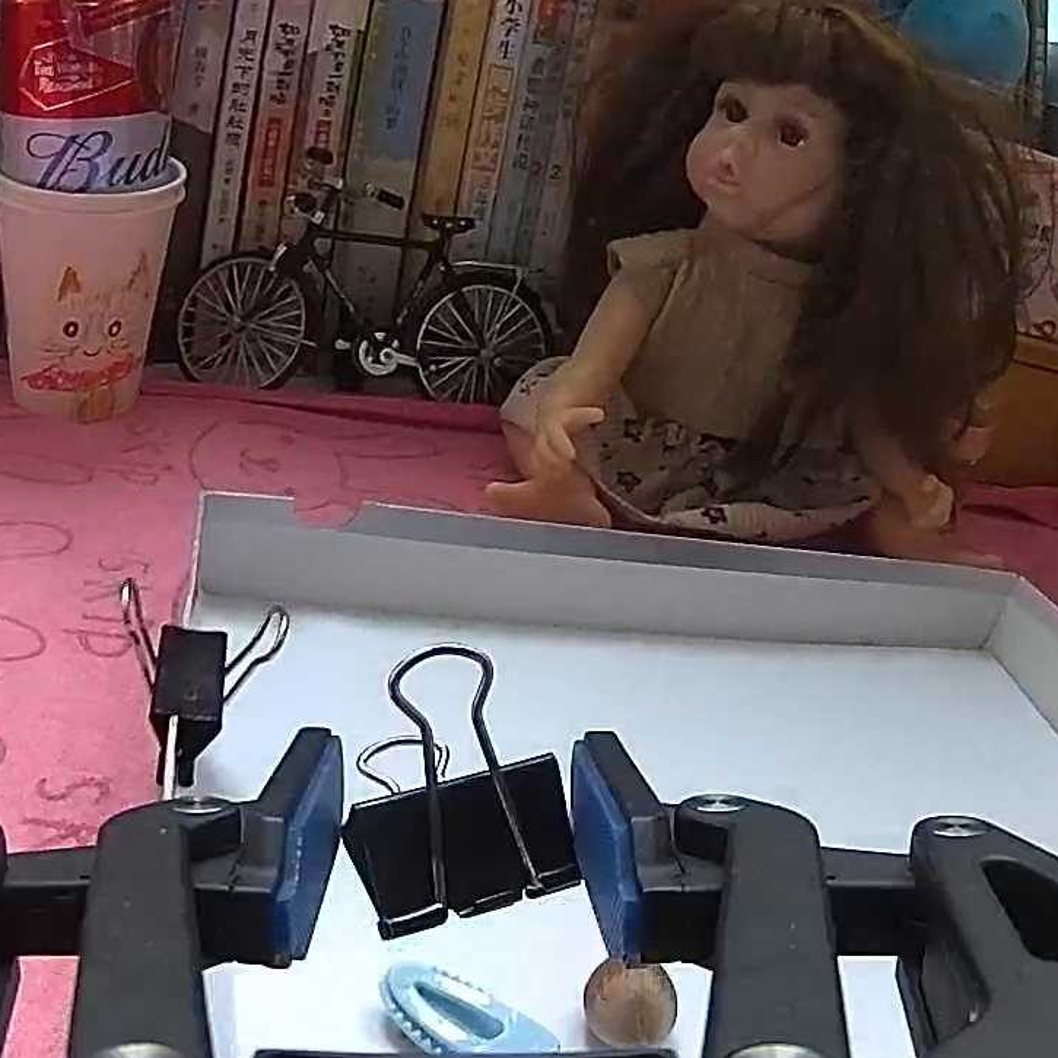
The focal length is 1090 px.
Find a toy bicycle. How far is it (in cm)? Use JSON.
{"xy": [256, 314], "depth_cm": 46.8}
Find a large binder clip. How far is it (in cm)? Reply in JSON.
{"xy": [483, 841], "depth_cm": 14.3}
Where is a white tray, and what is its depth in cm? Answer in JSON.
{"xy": [873, 696], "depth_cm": 34.0}
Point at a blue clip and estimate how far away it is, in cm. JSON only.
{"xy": [442, 1013], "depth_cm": 18.9}
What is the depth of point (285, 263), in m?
0.47
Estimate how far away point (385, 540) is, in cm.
32.4
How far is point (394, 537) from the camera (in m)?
0.33
